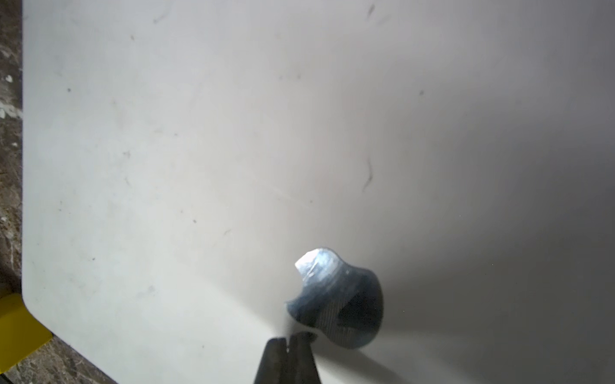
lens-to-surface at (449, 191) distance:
3.0 inches
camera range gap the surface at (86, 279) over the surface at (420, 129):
2.0 inches
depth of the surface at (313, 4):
2.7 inches
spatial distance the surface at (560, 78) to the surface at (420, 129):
1.1 inches
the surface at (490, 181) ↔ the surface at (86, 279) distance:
6.2 inches
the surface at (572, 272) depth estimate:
3.0 inches
